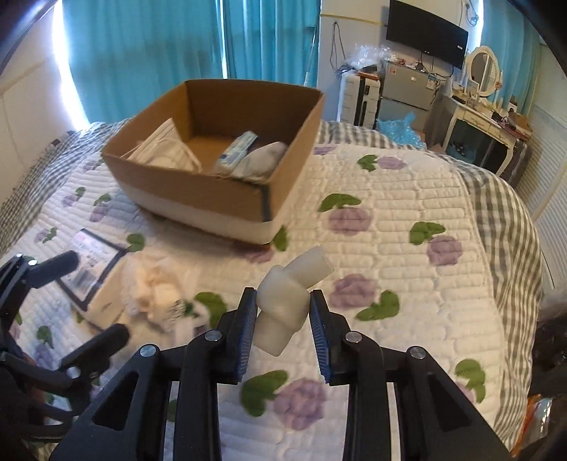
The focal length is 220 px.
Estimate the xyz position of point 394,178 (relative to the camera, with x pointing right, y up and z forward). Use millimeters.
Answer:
(146, 77, 252)

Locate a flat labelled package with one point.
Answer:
[94, 261]

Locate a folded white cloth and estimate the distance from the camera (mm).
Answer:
(160, 149), 203 mm

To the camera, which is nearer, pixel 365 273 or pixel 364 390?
pixel 364 390

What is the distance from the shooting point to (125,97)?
0.814m

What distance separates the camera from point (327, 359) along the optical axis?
0.071m

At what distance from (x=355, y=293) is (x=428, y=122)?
1868 mm

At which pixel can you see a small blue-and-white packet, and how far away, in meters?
[236, 148], 0.247 meters

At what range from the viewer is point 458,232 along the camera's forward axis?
18.8 cm

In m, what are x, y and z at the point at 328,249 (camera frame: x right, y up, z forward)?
(0.048, -0.011, 0.225)

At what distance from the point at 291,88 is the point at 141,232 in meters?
0.264

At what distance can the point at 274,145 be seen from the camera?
225 mm

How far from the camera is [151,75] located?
35.66 inches

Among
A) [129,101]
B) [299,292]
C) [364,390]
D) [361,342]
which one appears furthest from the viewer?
[129,101]

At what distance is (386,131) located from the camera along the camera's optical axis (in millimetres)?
1146

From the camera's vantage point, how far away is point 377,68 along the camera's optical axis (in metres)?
1.073

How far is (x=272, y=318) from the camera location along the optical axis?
0.110 metres

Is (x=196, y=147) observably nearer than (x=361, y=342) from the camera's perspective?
No

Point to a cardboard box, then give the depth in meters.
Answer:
[198, 184], 0.158 meters

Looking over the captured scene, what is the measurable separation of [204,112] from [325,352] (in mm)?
354

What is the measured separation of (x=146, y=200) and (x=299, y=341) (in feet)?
0.701
